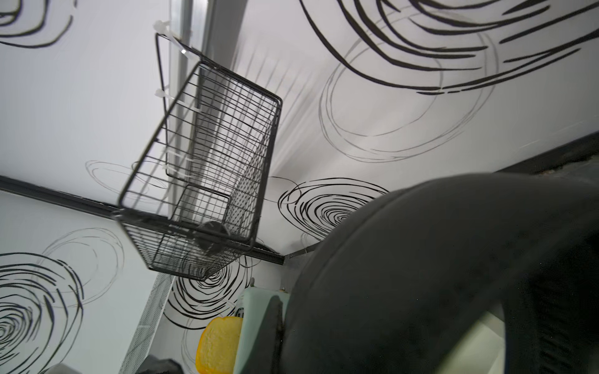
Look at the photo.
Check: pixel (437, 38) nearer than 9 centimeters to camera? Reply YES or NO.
NO
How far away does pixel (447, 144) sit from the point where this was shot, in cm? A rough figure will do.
31 centimeters
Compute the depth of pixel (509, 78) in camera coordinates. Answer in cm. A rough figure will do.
22 centimeters
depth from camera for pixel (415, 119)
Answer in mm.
290 millimeters
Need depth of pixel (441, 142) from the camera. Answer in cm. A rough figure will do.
31 centimeters
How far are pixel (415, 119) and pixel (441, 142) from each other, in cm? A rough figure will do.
6 centimeters
